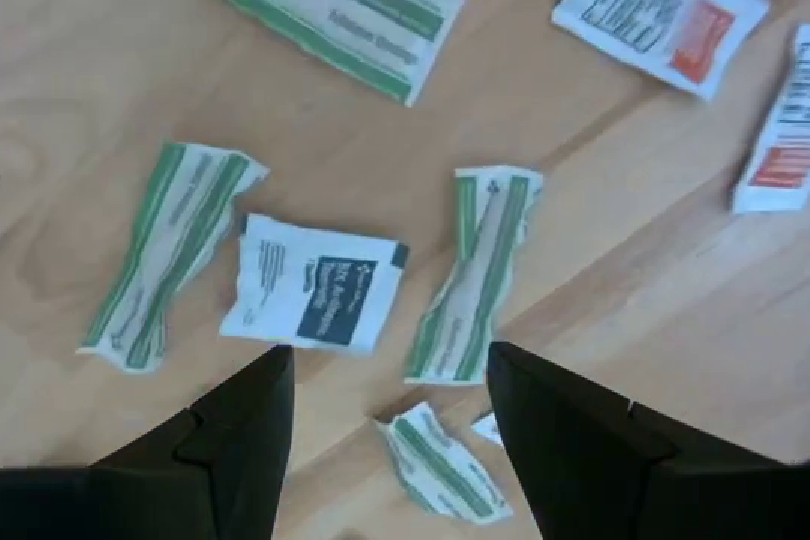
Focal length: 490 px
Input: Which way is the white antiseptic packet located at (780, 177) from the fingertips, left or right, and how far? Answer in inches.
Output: Right 6 in
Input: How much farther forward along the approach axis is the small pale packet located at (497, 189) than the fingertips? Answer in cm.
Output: 6 cm
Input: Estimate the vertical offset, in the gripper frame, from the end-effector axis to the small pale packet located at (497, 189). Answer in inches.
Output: Up 1 in
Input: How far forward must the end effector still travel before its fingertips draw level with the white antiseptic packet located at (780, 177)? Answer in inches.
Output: 3 in
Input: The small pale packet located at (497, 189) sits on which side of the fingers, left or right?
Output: Right
